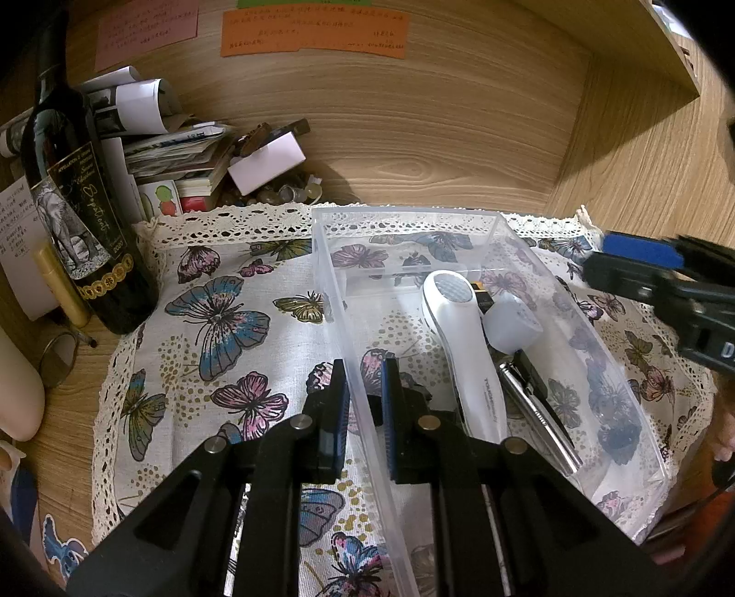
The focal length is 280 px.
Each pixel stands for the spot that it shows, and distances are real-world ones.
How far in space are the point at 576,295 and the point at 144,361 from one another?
44.2 cm

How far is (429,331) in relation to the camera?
215mm

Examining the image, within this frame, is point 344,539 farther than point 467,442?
Yes

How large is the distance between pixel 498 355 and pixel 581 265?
280 millimetres

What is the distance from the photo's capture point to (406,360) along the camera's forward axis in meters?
0.195

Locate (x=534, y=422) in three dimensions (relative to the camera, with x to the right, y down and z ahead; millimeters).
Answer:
(116, 87, 157)

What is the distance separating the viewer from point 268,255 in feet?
0.804

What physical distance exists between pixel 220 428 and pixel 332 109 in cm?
32.5

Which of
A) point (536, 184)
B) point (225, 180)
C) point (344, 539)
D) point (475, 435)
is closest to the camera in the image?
point (344, 539)

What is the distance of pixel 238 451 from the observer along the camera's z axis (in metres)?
0.067

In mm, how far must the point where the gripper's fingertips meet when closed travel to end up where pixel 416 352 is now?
79

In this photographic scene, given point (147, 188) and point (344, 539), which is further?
point (147, 188)

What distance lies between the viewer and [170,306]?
0.640ft

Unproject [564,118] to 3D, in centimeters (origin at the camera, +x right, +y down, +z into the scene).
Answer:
(31.9, -29.0, 30.4)

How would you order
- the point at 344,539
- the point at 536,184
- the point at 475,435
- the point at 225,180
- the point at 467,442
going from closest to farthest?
the point at 467,442, the point at 344,539, the point at 475,435, the point at 225,180, the point at 536,184

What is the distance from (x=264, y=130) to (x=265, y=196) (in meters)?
0.067

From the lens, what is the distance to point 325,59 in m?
0.222

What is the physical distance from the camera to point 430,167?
349 mm

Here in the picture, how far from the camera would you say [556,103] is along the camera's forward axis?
28.5cm

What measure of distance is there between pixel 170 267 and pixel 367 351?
20.2cm

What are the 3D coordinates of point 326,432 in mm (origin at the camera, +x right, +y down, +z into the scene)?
(-12, 39, 75)

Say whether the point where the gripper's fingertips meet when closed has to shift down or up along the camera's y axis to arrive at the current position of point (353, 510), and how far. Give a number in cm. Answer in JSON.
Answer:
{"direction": "down", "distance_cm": 8.1}

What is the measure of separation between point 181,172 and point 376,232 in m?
0.171

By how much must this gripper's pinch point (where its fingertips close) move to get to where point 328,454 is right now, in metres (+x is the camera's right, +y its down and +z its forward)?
(-0.011, 0.008, -0.062)

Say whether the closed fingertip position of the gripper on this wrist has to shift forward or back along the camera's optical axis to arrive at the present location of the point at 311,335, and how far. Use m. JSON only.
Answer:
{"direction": "forward", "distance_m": 0.068}

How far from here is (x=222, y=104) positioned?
22.8cm
